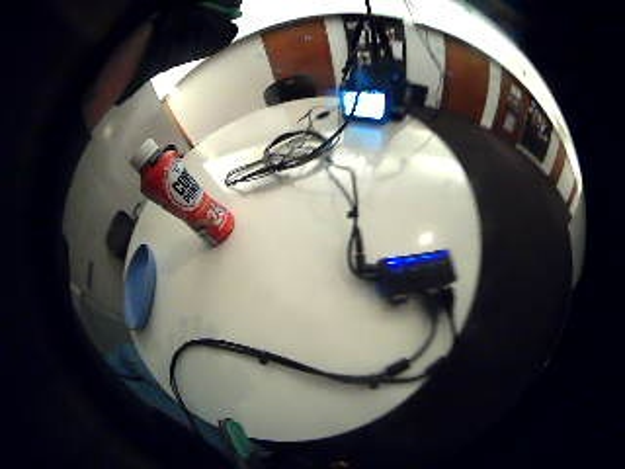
Q1. Camera distance of pixel 372,116? Round it.
A1. I'd estimate 12 inches.

Q2. Depth estimate for pixel 274,272, please. Round it.
A2. Pixel 274,272 sits about 7 inches away.

Q3. What's the range from the camera to pixel 334,292? Round it.
A3. Maybe 6 inches.

Q4. Distance of pixel 397,155 from the lens? Round it.
A4. Depth: 10 inches.

Q5. Estimate how far from the lens pixel 260,241 is. Round it.
A5. Around 8 inches.

Q6. From where this photo was taken, how far away is pixel 399,284? Round it.
A6. The camera is 5 inches from pixel 399,284.

Q7. Tell me the distance from the viewpoint to pixel 362,137. Round it.
A7. I'd estimate 12 inches.

